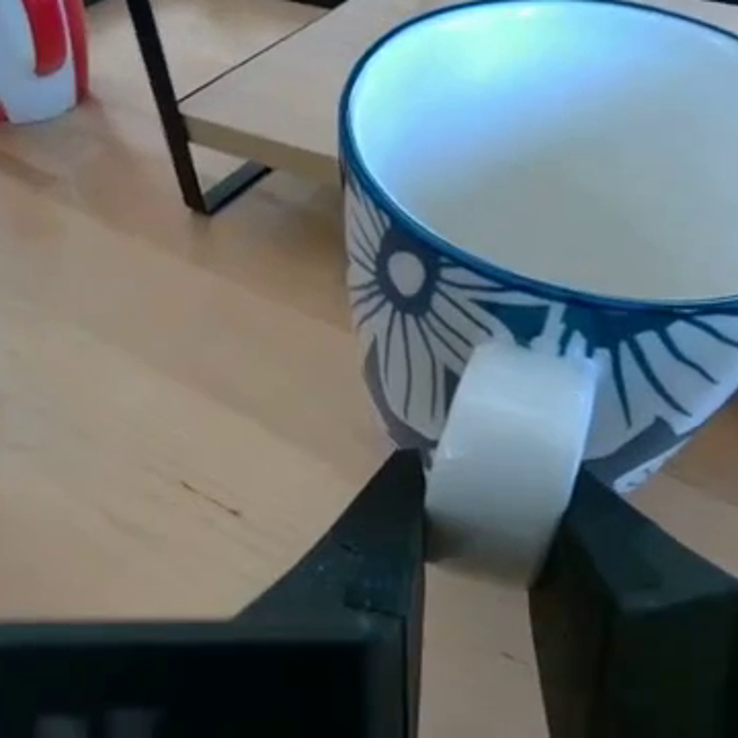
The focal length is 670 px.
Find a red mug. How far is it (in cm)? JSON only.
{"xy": [3, 48], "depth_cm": 29.9}
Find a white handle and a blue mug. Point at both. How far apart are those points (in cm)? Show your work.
White handle: pixel (501, 480), depth ≈ 8.2 cm
Blue mug: pixel (599, 341), depth ≈ 8.9 cm
Gap in the image plane ≈ 2.2 cm
Depth gap = 8.9 - 8.2 = 0.7 cm
Straight-line distance = √(gap in the image plane² + depth gap²) = √(2.2² + 0.7²) = 2.3 cm
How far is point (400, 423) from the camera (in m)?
0.125
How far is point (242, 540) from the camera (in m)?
0.181
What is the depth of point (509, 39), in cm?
12.9
